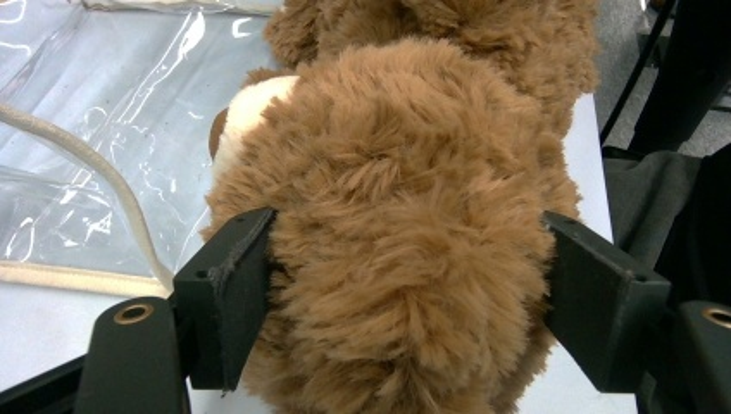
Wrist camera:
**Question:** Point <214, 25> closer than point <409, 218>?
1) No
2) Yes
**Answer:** 1)

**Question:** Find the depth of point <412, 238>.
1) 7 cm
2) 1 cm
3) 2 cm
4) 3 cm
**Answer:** 1)

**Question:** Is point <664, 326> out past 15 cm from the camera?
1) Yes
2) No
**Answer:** 2)

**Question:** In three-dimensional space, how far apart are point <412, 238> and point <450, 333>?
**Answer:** 2 cm

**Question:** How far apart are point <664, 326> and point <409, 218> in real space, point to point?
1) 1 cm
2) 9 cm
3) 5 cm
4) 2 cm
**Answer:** 3)

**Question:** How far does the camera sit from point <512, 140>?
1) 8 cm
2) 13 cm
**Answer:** 1)

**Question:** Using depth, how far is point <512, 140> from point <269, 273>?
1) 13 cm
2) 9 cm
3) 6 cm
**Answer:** 3)

